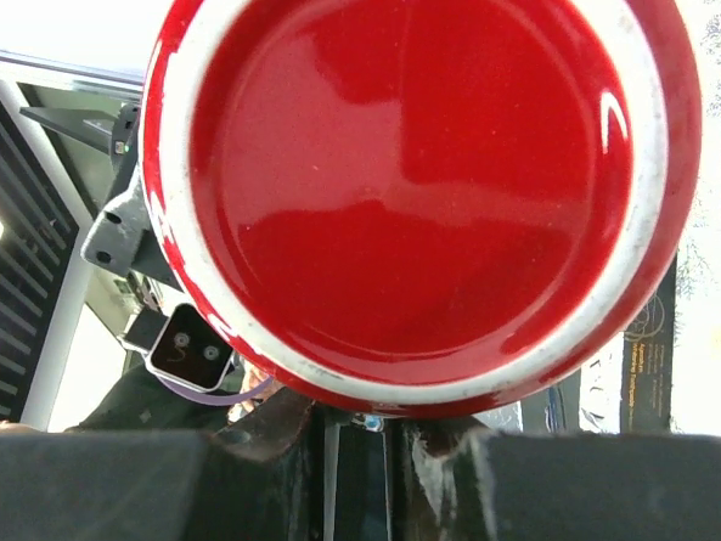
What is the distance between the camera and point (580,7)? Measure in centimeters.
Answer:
7.4 centimeters
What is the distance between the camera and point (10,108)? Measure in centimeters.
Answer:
288.5 centimeters
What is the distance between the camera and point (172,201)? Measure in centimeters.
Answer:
8.3 centimeters
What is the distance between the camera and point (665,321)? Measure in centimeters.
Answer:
35.6 centimeters
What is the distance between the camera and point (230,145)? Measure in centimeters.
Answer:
8.7 centimeters
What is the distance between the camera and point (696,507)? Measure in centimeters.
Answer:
3.0 centimeters
